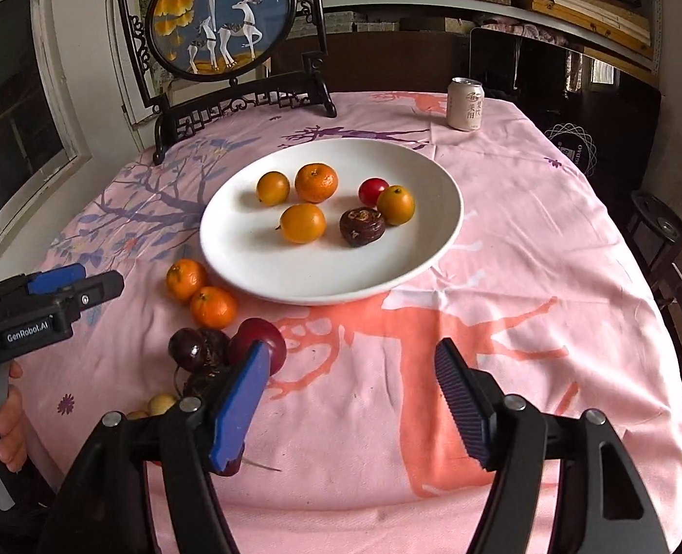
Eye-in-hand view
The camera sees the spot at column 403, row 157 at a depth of 33 cm.
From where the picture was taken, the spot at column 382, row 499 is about 14 cm away.
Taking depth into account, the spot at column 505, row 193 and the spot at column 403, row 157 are 13 cm apart.
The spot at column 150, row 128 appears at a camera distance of 123 cm.
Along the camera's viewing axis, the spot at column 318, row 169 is 30 cm out.
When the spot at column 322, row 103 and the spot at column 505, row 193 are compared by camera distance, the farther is the spot at column 322, row 103.
